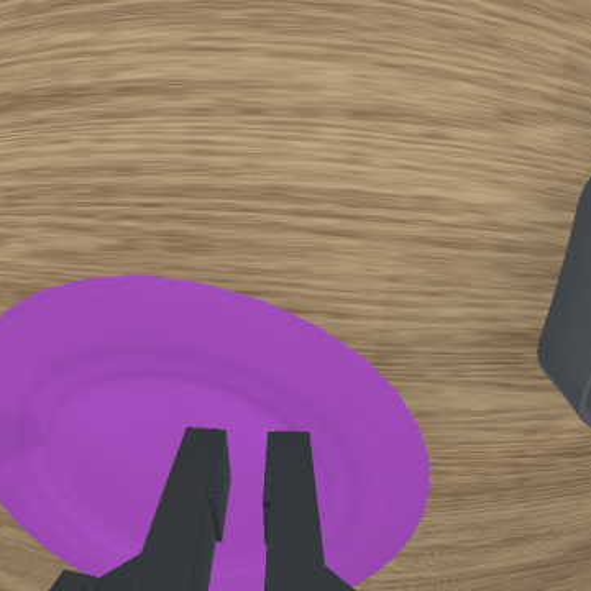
Q1. Report the horizontal and vertical correction that brings the gripper in line with the point at column 371, row 516. Report lengths in mm. Use signs: + is left and down.
A1. (-50, 96)

Q2. relative position of the point at column 178, row 17 wrt fingertips in gripper coords
Report lengths in mm. Use signs: + is left and down and forward.
A2. (26, -112, 66)

Q3. By how much, and which way, is the plate at pixel column 161, row 366 off to the side of the gripper? Report lengths in mm. Count left as positive.
A3. 39

Q4. Before grasping the point at column 506, row 429, should you move the gripper right? Answer yes or no.
A4. Yes

Q5. From the tips of the fingers, how far forward along the approach axis is the plate at pixel column 161, row 366? Report lengths in mm.
A5. 57

Q6. Given the gripper's current pointing direction, how far ahead of the fingertips is the point at column 371, row 516? Report lengths in mm.
A6. 50

